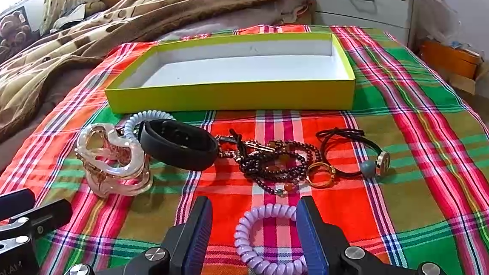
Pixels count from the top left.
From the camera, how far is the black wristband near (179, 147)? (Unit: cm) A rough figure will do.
Approximately 18 cm.
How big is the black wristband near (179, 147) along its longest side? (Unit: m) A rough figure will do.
I'd say 0.06 m.
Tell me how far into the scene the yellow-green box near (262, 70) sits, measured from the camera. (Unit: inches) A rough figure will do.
The yellow-green box near (262, 70) sits about 13 in away.
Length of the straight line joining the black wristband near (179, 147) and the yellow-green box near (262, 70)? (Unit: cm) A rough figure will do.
Somewhere around 19 cm.
